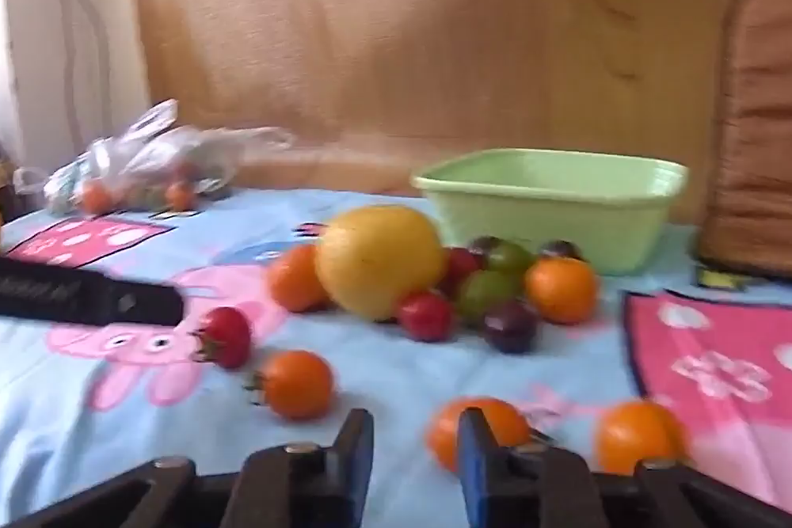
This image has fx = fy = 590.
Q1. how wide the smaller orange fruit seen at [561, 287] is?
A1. about 3.7cm

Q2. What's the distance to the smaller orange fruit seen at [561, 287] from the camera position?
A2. about 28.5cm

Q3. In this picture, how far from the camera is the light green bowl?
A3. about 31.6cm

